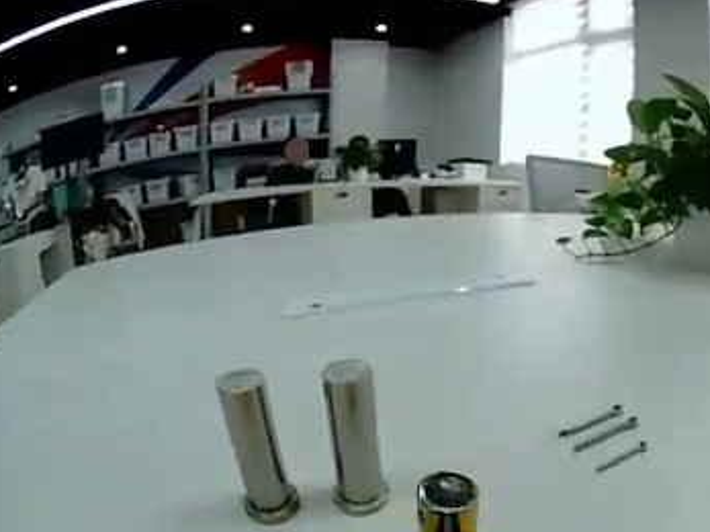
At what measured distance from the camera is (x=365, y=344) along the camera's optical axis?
0.336 metres

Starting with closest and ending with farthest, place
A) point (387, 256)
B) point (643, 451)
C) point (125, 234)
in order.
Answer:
point (643, 451) < point (387, 256) < point (125, 234)

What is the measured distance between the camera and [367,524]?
0.156 metres

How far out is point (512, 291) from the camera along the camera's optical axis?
459 mm

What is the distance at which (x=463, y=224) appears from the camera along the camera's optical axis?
952mm

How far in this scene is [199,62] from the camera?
4.979 metres

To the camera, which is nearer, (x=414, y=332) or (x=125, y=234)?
(x=414, y=332)

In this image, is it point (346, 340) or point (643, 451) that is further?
point (346, 340)

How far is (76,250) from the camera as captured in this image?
10.993 feet

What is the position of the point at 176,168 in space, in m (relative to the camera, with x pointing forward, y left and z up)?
(4.925, 2.187, 1.259)

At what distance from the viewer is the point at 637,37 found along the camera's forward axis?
7.641ft

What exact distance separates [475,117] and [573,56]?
1.710 meters

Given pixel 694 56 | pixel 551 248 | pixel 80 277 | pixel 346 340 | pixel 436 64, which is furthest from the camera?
pixel 436 64

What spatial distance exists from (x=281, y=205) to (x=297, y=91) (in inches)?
76.90

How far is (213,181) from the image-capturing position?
5.037 m

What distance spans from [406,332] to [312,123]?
5258 millimetres

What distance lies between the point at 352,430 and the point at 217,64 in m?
5.901

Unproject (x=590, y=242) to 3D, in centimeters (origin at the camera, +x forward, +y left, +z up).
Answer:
(74.3, -44.1, 6.1)

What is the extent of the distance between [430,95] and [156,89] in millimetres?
3686

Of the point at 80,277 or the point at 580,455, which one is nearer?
the point at 580,455

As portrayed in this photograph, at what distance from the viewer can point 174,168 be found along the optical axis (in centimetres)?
491.5

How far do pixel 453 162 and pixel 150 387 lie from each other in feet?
13.378

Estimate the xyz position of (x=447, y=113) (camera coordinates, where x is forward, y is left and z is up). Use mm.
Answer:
(5447, -1122, 2064)
